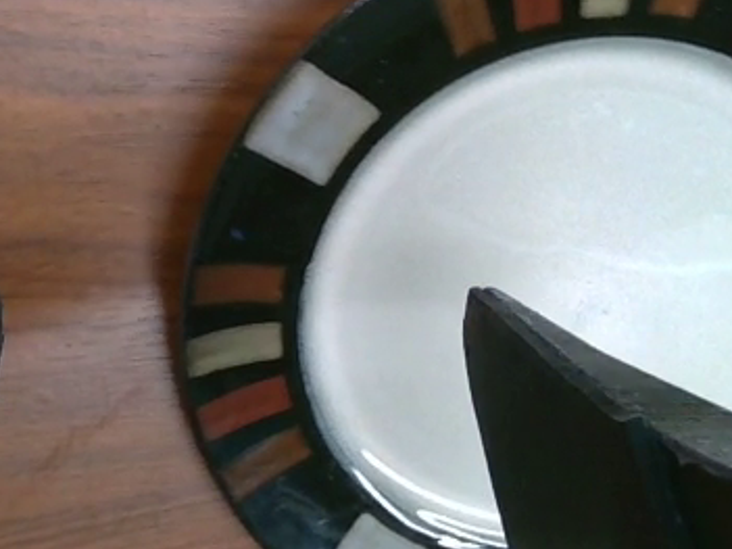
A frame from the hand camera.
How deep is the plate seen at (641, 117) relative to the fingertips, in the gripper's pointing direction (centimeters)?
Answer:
7.7
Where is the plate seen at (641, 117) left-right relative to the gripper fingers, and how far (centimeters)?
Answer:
right: 10.8
